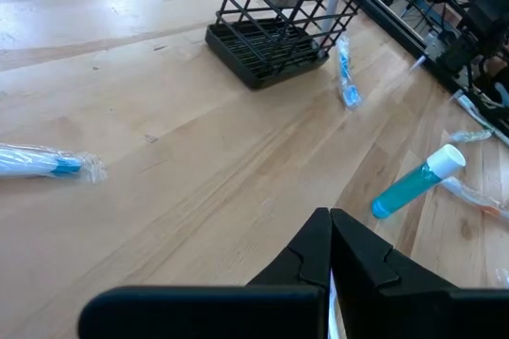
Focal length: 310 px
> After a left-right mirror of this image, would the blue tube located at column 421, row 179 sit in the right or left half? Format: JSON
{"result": "left"}
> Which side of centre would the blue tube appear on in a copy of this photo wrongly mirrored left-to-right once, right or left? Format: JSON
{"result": "left"}
